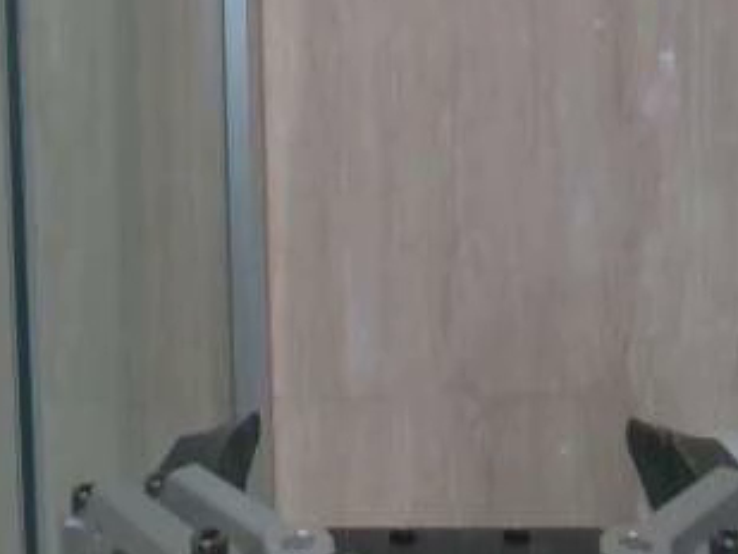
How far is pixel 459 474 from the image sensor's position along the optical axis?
2.546ft

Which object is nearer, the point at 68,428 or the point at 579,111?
the point at 68,428

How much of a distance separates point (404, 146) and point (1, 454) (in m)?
0.439

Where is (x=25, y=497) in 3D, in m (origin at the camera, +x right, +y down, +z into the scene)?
(-0.193, 0.092, 0.455)

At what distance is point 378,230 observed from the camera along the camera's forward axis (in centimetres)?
77.9

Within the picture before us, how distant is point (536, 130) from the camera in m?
0.751

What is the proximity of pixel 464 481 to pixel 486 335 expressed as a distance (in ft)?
0.361

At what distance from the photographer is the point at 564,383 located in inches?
29.93

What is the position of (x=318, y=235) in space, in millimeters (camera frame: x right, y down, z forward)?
(-50, -32, 789)

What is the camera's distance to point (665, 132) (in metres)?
0.733

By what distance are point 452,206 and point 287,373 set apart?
209mm

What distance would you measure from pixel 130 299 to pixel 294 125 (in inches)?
10.07

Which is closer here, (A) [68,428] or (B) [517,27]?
(A) [68,428]

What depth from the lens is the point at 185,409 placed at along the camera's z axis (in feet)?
2.288

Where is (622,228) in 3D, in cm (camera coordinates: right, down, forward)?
(24.8, -3.6, 74.5)

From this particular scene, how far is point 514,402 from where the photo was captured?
2.514 feet

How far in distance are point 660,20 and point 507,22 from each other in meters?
0.148

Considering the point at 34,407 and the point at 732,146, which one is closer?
the point at 34,407

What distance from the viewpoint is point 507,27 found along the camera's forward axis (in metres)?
0.751

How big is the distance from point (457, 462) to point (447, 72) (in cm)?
29.0

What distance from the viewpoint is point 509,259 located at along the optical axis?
2.495 feet
